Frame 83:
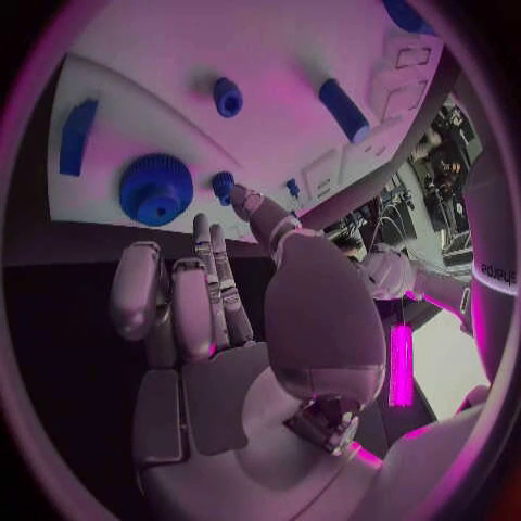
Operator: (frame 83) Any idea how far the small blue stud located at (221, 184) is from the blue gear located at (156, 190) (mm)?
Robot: 57 millimeters
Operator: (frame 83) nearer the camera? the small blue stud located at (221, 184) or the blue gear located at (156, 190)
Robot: the blue gear
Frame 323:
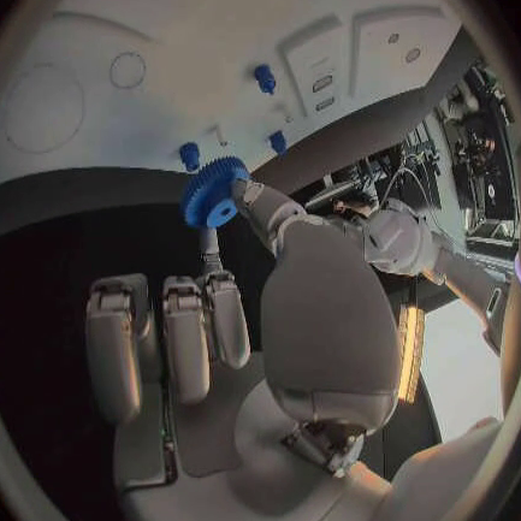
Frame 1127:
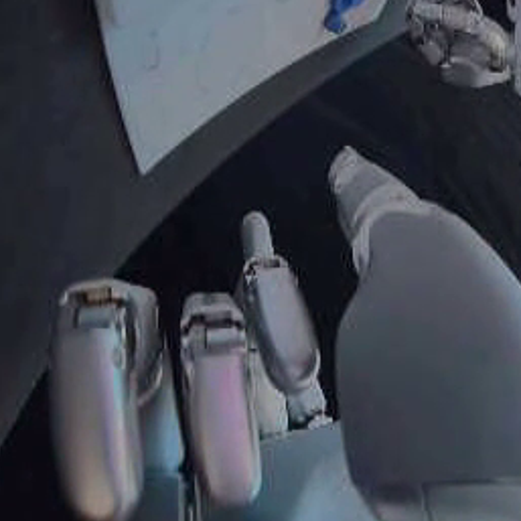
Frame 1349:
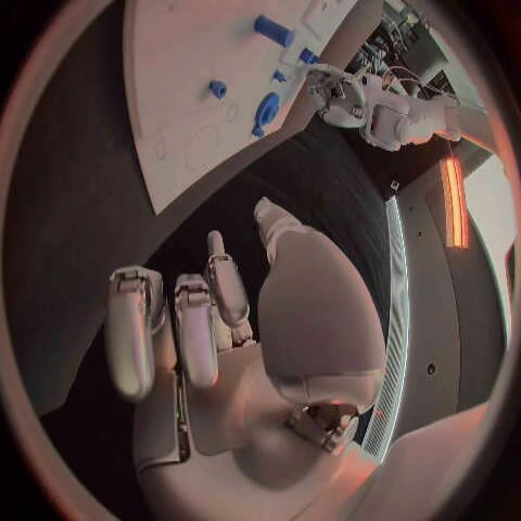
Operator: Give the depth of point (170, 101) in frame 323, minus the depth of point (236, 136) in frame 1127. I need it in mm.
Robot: -226 millimeters
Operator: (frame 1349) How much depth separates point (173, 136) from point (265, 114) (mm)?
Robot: 107 millimeters
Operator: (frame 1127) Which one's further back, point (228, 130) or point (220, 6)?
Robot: point (228, 130)
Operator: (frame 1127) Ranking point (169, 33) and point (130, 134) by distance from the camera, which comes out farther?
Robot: point (130, 134)
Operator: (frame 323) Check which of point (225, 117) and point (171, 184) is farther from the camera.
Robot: point (171, 184)
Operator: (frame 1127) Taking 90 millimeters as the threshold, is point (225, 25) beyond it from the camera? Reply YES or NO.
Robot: YES
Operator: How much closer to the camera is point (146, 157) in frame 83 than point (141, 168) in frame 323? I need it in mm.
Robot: 71 millimeters
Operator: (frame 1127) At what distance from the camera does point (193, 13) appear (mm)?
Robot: 145 millimeters
